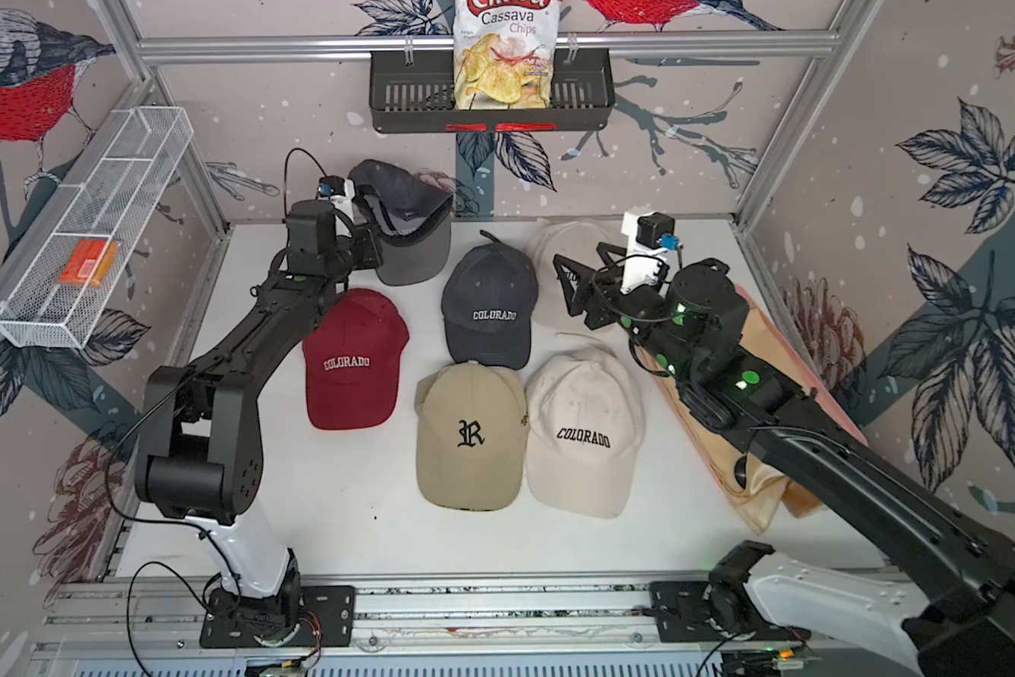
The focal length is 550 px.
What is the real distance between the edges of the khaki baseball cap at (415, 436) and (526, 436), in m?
0.18
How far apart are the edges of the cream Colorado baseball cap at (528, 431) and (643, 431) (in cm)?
17.9
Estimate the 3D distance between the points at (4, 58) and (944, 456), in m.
1.38
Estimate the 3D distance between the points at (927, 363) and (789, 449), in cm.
50.3
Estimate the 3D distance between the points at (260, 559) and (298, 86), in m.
0.81
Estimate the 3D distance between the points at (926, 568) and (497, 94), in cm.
74.6
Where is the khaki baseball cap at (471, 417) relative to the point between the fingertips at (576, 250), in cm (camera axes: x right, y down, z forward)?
-13.1, 25.5, 14.2
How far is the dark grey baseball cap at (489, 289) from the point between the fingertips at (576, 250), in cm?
27.5
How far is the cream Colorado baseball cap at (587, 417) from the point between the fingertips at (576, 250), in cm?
30.5
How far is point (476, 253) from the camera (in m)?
1.03
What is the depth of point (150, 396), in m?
0.48
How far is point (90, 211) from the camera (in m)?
0.81
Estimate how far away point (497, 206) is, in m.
1.26
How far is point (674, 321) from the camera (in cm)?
54.2
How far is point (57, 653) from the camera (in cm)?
72.6
